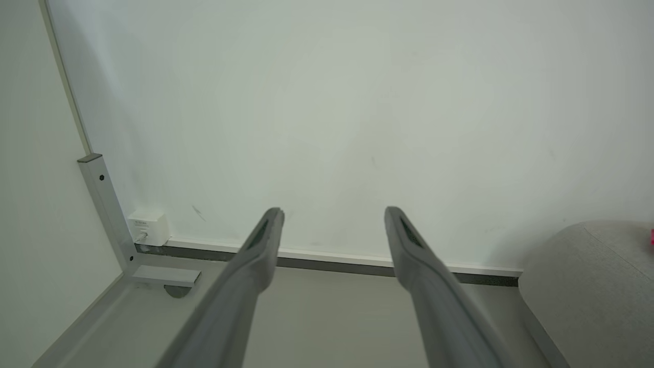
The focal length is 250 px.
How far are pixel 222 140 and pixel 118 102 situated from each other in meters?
0.259

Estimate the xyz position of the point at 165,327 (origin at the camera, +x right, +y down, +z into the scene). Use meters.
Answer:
(-0.385, 0.315, 0.575)

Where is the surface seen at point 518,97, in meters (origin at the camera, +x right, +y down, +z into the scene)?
(0.419, -0.213, 0.530)

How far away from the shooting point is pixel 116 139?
2.012ft

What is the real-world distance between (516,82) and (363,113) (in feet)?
1.090

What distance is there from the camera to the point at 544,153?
58.2 centimetres

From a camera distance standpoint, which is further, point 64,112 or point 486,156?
point 486,156

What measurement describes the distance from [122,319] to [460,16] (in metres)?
1.004

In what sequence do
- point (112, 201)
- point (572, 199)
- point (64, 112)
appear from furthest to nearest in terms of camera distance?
1. point (572, 199)
2. point (112, 201)
3. point (64, 112)

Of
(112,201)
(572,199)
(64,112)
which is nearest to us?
(64,112)

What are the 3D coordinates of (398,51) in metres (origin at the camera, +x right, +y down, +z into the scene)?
(0.146, -0.294, 0.505)

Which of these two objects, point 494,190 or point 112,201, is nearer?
point 112,201

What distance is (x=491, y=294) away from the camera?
2.431 feet

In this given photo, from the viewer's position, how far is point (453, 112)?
552 millimetres

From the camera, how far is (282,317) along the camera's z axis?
0.627 meters

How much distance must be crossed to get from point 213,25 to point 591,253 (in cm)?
88.5

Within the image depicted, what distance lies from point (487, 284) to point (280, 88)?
32.70 inches

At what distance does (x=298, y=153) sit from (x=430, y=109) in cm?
31.9

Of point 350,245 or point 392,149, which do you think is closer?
point 392,149

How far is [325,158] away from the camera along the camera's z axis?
0.614 m

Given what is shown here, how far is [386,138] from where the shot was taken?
0.585m

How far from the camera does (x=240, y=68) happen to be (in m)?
0.531

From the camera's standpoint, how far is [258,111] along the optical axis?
22.43 inches
